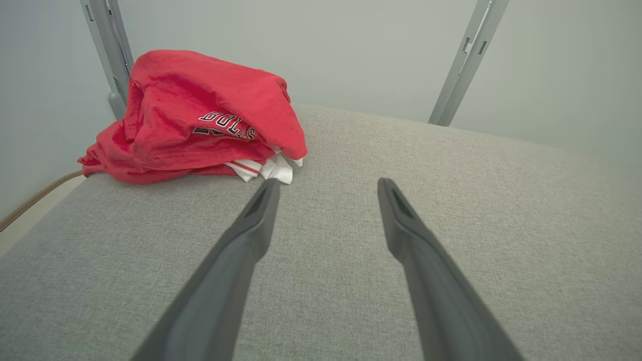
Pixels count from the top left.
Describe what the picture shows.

A crumpled red garment with lettering and white trim lies on a grey textured surface in front of pale panels, with two dark gripper fingers in the foreground.

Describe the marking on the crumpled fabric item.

It has dark block lettering with light outlines printed on it.

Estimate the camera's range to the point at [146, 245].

218 mm

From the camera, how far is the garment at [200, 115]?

239 mm

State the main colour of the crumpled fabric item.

The crumpled fabric item is mainly red.

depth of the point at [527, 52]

654 mm

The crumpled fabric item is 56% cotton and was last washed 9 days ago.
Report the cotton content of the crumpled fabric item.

56% cotton

